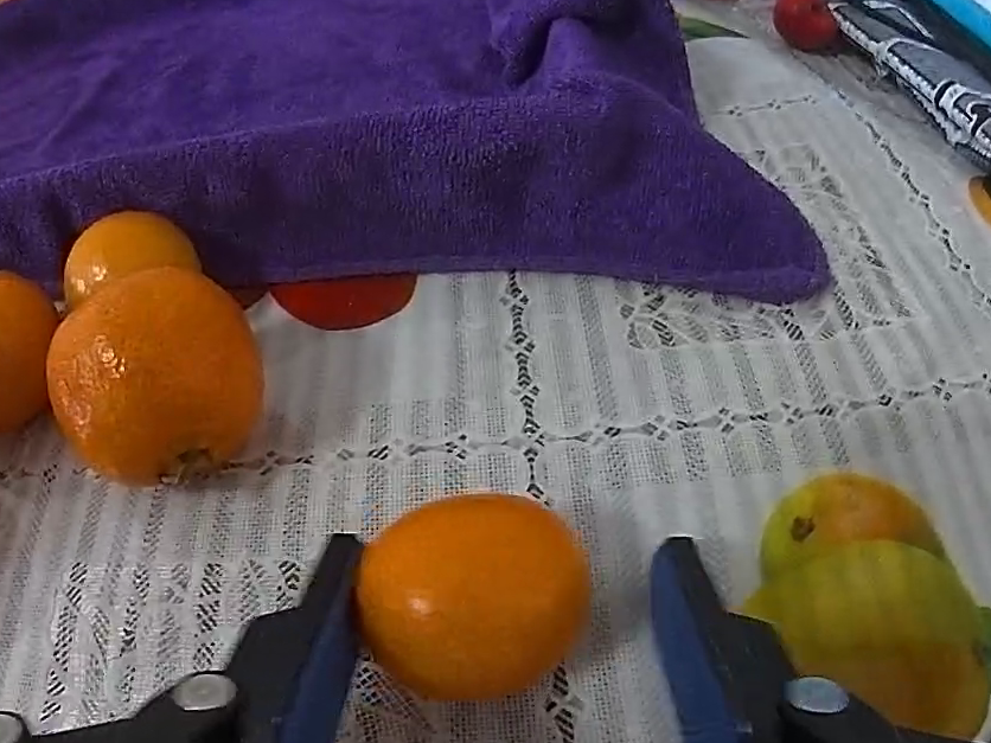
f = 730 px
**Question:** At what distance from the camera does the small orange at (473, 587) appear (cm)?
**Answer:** 9.9cm

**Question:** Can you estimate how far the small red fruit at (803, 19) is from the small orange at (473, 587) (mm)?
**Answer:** 256mm

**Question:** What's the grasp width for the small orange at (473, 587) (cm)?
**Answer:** 3.5cm

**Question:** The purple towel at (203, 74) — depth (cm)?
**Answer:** 24.9cm

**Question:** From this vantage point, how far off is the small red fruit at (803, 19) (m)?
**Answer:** 0.249m

